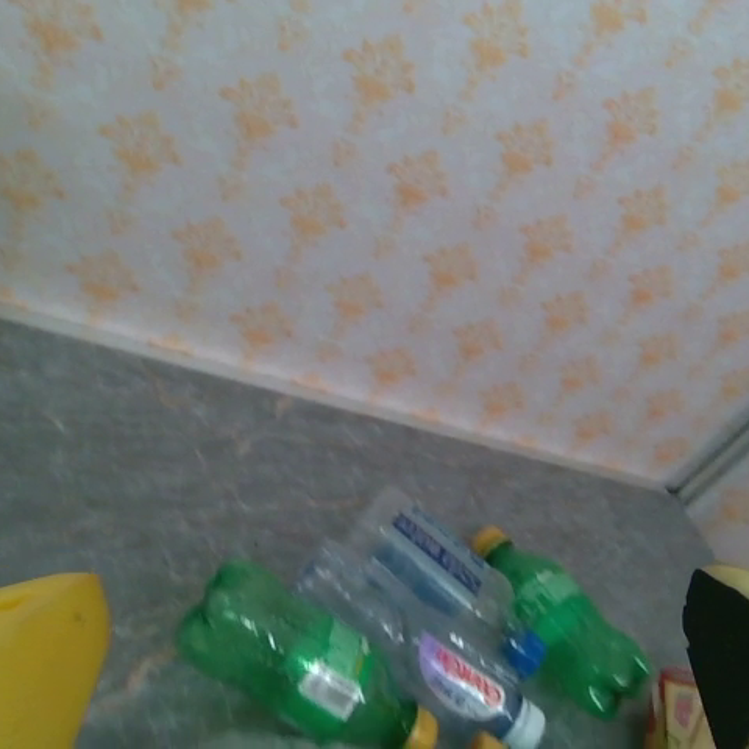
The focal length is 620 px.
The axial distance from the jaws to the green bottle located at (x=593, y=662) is 23 cm.
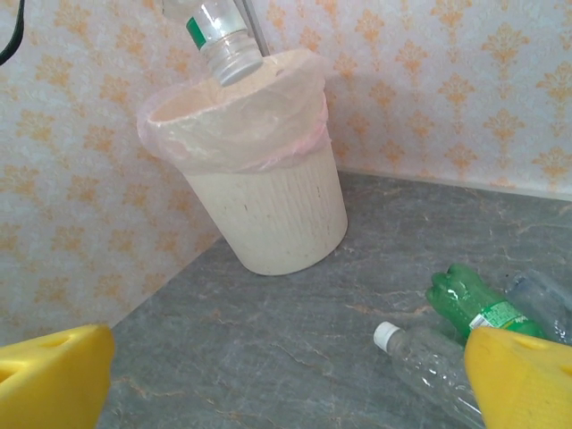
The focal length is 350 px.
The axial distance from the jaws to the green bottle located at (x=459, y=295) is 23 cm.
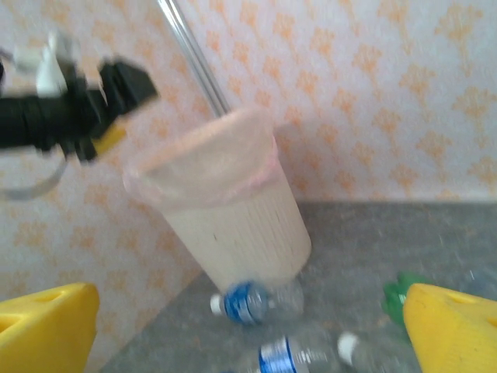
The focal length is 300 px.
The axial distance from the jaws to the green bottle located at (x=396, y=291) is 20 cm.
